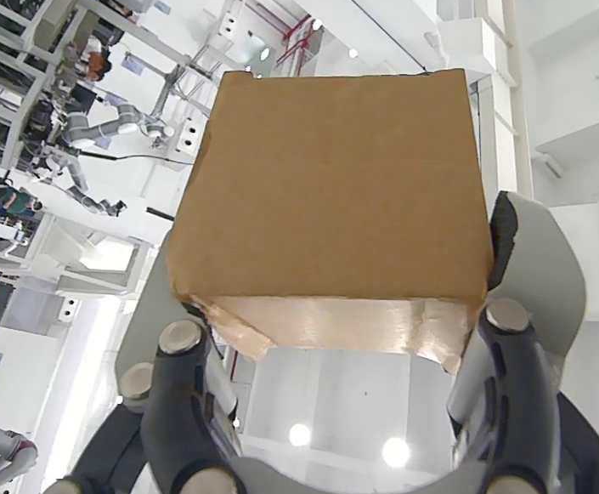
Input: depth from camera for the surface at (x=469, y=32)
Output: 409.2cm
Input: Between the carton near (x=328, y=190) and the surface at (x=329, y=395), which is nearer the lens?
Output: the carton near (x=328, y=190)
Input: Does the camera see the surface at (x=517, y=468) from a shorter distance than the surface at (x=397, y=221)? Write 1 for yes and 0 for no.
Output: 1
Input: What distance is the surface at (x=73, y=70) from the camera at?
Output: 396.8cm
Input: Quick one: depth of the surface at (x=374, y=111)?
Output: 11.8cm
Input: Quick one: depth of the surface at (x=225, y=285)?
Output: 10.3cm
